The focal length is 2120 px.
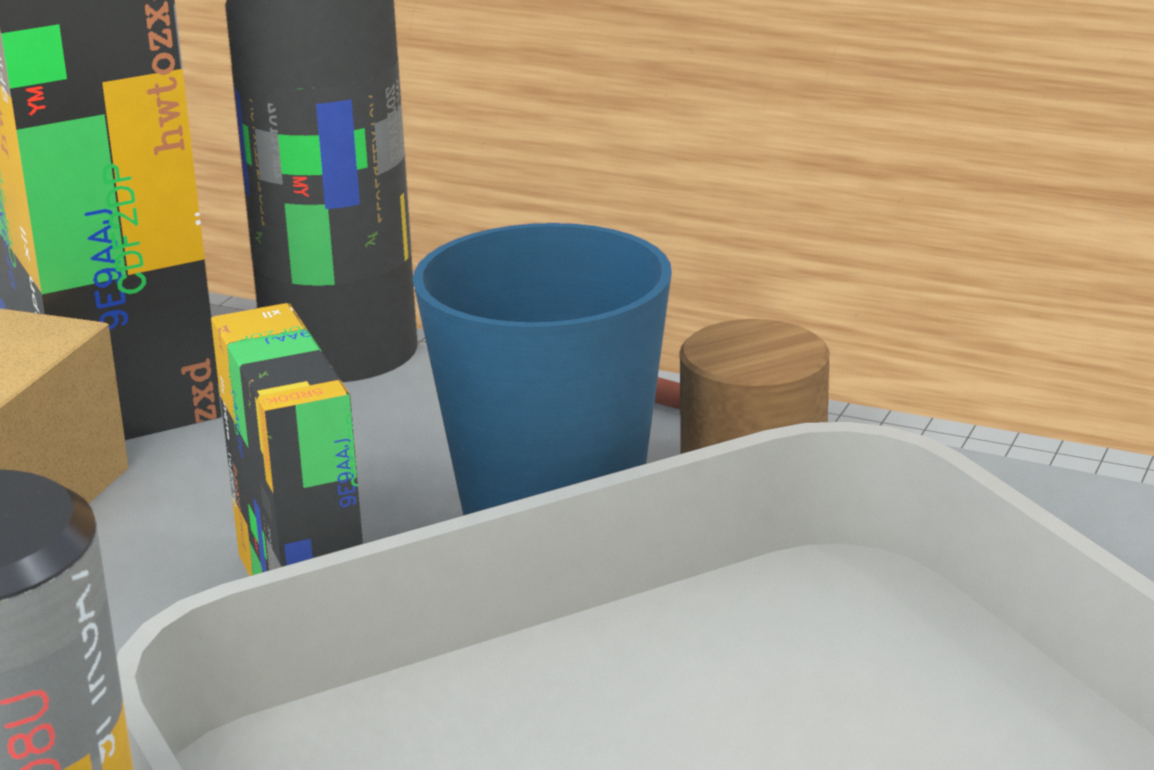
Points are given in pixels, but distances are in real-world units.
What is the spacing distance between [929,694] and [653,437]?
179 mm

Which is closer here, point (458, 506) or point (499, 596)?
point (499, 596)

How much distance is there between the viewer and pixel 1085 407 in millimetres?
1118

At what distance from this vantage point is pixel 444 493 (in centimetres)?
71.4

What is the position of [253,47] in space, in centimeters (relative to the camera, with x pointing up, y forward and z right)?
(11.8, 73.9, -11.3)

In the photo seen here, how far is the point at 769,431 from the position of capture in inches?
25.76

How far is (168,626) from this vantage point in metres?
0.57

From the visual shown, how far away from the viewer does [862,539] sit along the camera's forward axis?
66.8 cm

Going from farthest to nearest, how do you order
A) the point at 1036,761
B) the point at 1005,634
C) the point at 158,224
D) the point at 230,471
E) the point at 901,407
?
the point at 901,407 > the point at 158,224 > the point at 230,471 > the point at 1005,634 > the point at 1036,761

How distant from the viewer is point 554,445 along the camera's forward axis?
0.64 m

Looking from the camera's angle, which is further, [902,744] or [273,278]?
[273,278]

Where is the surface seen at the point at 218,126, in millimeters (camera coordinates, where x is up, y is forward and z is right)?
(156, 1282, -217)

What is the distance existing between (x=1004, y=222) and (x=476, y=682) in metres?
0.57

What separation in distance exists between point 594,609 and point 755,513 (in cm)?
6.0

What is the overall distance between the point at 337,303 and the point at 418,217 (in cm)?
47.6

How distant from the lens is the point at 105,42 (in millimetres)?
694

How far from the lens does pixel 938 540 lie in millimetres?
649
